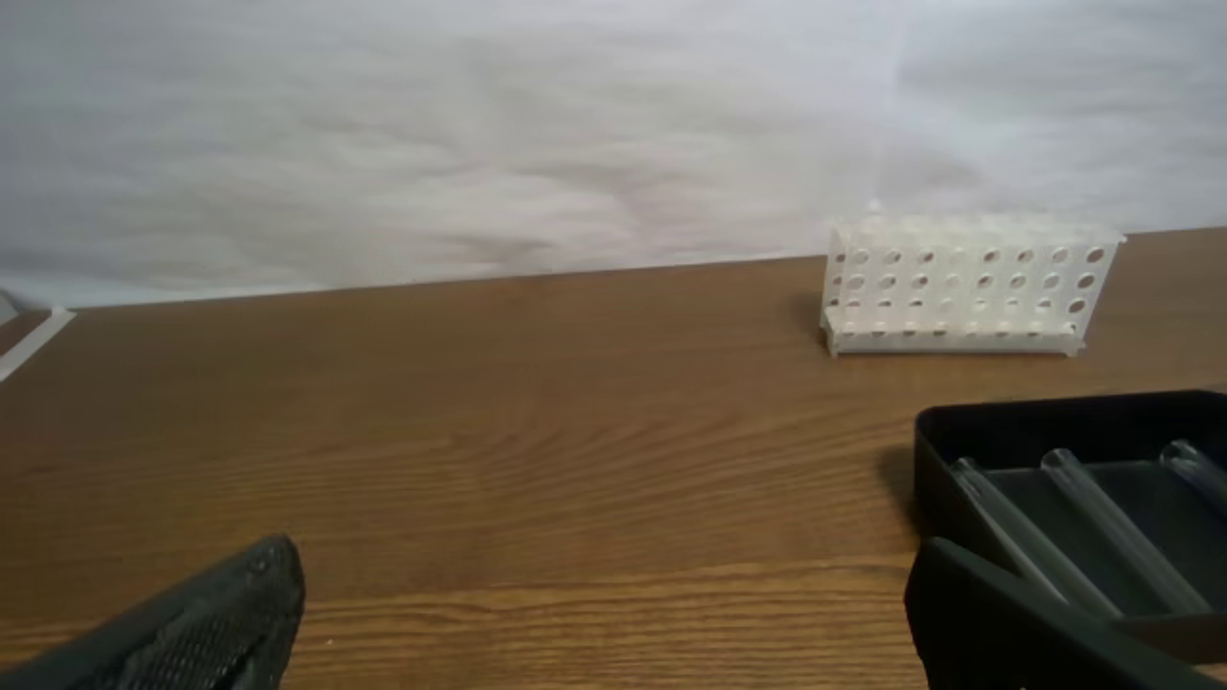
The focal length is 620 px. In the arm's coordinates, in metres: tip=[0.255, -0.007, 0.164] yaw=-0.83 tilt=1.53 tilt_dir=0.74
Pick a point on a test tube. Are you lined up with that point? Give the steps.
Test tube: pixel (1063, 468)
Going straight down, the gripper lands: below the image
Gap right in the image ≈ 0.235 m
Gap up in the image ≈ 0.214 m
Image right, in the arm's axes = (cos(yaw), sin(yaw)) = (cos(-0.83), sin(-0.83)) = (0.675, -0.738)
Image up, in the arm's axes = (-sin(yaw), cos(yaw)) = (0.738, 0.675)
Move = gap right × image right + gap up × image up = 0.235 × (0.675, -0.738) + 0.214 × (0.738, 0.675) = (0.317, -0.029) m
New position = tip + move = (0.255, -0.007) + (0.317, -0.029) = (0.572, -0.036) m
Distance to move = √(0.317² + (-0.029)²) = 0.318 m
Lined up (within 0.02 m)? 0.318 ≥ 0.02, so no
